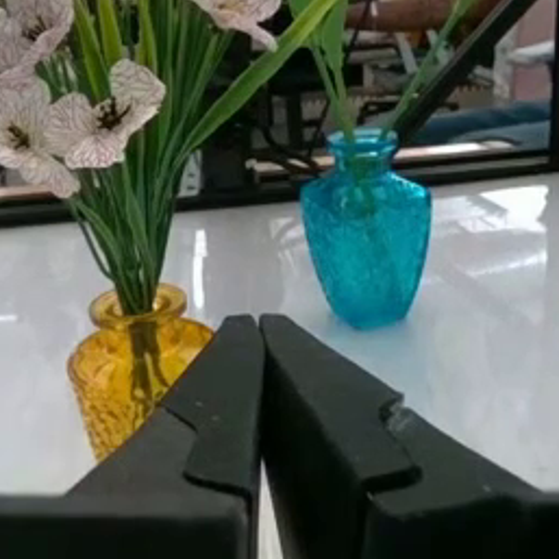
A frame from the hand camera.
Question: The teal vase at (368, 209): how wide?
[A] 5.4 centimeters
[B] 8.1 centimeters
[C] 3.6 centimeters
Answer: [B] 8.1 centimeters

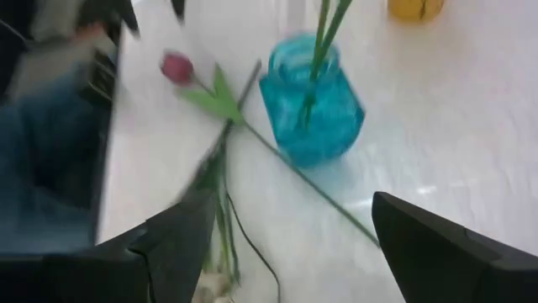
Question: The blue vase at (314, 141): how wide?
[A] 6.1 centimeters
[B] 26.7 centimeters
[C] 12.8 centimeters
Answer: [A] 6.1 centimeters

